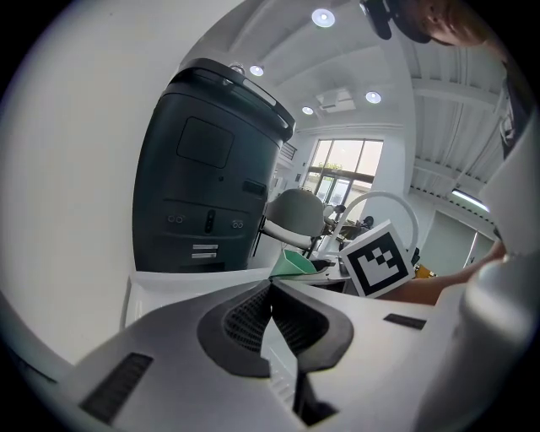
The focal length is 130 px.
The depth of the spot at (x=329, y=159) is 518.0 cm.
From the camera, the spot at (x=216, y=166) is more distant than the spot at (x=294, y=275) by 20.0 cm.
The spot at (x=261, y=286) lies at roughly 9.4 cm from the camera.
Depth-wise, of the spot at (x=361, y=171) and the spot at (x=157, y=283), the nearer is the spot at (x=157, y=283).
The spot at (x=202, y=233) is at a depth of 42.2 cm.
